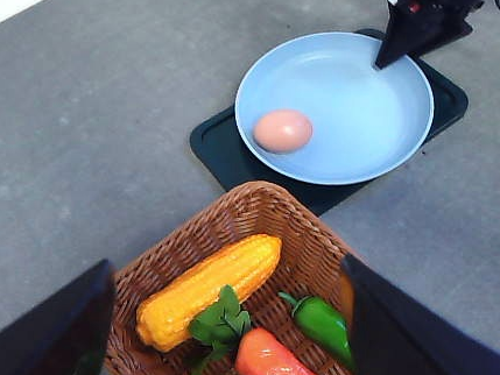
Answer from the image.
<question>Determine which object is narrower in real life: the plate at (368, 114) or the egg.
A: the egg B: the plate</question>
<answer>A</answer>
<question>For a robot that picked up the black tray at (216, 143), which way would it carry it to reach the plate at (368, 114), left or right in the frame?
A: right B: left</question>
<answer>A</answer>
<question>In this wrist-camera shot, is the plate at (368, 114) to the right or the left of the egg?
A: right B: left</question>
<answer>A</answer>
